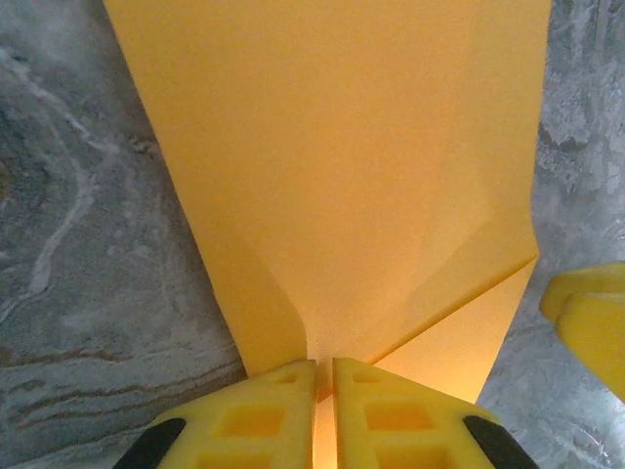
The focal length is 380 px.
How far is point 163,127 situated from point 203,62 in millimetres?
13

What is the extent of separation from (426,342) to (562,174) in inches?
3.26

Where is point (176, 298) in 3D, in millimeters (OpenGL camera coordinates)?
(-26, -12, -72)

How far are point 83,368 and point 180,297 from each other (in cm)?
2.0

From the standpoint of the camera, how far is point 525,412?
0.17 m

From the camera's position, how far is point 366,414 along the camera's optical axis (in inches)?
2.65

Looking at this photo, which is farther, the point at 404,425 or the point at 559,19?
the point at 559,19

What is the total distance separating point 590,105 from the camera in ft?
0.45

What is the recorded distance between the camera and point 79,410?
0.07 meters

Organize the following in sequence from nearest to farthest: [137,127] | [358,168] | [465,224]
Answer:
[137,127] < [358,168] < [465,224]

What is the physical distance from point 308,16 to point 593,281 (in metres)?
0.12

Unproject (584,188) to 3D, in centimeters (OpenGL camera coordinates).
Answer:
(10.6, 1.9, -15.0)

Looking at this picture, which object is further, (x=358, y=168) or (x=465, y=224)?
(x=465, y=224)

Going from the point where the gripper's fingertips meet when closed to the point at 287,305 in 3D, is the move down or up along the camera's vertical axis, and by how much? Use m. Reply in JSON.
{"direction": "up", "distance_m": 0.020}

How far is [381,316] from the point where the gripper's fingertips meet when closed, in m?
0.02

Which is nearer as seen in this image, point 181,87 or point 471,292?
point 181,87

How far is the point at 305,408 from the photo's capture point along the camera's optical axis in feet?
0.22

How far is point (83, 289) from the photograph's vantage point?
0.06 meters

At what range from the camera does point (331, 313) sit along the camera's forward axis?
90 millimetres

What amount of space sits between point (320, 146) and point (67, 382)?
0.205 feet

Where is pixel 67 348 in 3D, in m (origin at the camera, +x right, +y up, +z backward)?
(-0.042, -0.019, -0.064)

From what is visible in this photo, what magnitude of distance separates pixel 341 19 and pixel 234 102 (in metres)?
0.03

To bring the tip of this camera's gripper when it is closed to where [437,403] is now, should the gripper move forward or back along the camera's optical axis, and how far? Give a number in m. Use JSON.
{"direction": "back", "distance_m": 0.026}

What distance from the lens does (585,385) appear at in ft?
0.68

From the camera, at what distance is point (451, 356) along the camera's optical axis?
4.85 inches

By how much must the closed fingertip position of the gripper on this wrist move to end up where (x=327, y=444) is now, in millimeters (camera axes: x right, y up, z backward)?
(1, -20, -7)

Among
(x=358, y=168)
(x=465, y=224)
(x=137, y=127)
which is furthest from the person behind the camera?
(x=465, y=224)
